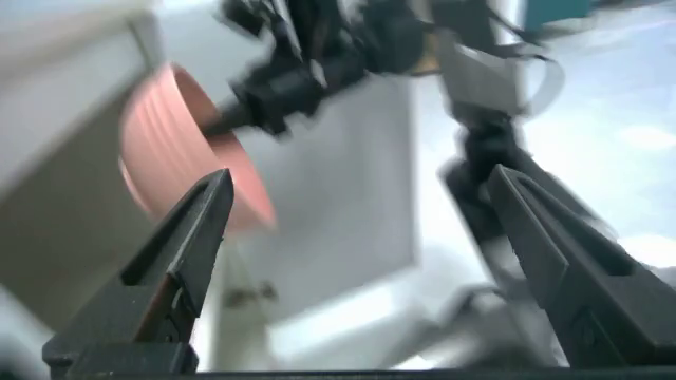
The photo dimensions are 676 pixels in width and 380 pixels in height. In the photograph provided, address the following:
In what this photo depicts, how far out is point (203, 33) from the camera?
47.9 cm

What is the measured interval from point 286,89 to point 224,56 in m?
0.21

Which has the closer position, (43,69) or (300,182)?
(43,69)

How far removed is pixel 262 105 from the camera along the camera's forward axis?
1.121ft

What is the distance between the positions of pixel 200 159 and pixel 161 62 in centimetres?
33.2

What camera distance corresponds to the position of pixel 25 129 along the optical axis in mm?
236

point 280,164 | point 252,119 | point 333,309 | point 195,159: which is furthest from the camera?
point 333,309

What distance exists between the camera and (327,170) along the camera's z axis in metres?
0.65

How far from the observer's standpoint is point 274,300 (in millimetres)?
779

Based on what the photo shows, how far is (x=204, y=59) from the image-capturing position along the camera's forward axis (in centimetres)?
49.5

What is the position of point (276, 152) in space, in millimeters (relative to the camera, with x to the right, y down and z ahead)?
(-100, -75, 598)

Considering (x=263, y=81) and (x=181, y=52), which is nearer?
(x=263, y=81)

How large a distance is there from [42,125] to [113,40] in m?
0.17

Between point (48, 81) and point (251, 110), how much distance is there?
6.29 inches

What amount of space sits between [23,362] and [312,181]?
50.2 cm

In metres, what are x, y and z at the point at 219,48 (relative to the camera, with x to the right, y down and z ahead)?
(-0.165, -0.213, 0.495)

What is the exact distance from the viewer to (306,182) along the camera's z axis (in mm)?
649

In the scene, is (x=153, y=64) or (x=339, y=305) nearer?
(x=153, y=64)

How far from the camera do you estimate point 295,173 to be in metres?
0.63

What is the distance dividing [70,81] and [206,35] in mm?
232

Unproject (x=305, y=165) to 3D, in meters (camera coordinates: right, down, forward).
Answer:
(-0.052, -0.056, 0.631)

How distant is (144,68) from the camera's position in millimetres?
472

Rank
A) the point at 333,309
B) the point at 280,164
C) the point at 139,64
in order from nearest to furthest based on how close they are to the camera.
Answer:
the point at 139,64 → the point at 280,164 → the point at 333,309
